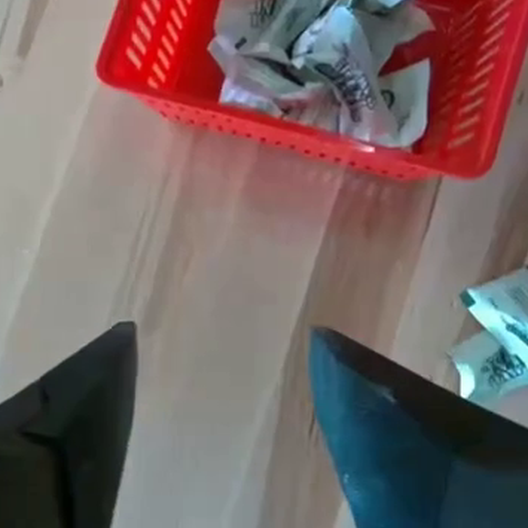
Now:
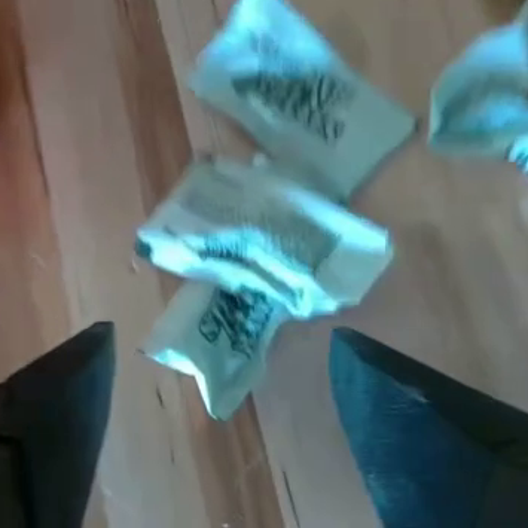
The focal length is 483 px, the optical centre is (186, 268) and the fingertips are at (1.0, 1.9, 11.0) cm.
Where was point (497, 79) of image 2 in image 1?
out of view
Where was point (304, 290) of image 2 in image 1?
out of view
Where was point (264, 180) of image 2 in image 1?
out of view
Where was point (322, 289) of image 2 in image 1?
out of view
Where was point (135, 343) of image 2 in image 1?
[444, 350]
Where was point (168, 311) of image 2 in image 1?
[469, 342]
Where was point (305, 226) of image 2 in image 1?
out of view
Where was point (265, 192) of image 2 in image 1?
out of view
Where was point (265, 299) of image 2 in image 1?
[523, 367]
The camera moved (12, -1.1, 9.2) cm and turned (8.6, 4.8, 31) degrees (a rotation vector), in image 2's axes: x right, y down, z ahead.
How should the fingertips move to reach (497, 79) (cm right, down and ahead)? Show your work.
In image 1: out of view, so can't triangulate
Depth by eye ≈ 12.1 cm
Right of the camera = (x - centre x) * depth / focal length = (497 - 186) * 12.1 / 483 = 7.8 cm
Down from the camera = (y - centre y) * depth / focal length = (79 - 268) * 12.1 / 483 = -4.7 cm
From the fingertips = (right, down, depth) - fingertips = (7.8, -4.7, 12.1) - (1.0, 1.9, 11.0) = (6.8, -6.6, 1.1) cm
Between the fingers? no
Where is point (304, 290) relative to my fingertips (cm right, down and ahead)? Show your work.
In image 1: out of view, so can't triangulate
Depth by eye ≈ 11.9 cm
Right of the camera = (x - centre x) * depth / focal length = (304 - 186) * 11.9 / 483 = 2.9 cm
Down from the camera = (y - centre y) * depth / focal length = (290 - 268) * 11.9 / 483 = 0.5 cm
From the fingertips = (right, down, depth) - fingertips = (2.9, 0.5, 11.9) - (1.0, 1.9, 11.0) = (1.9, -1.4, 0.9) cm
Between the fingers? maybe
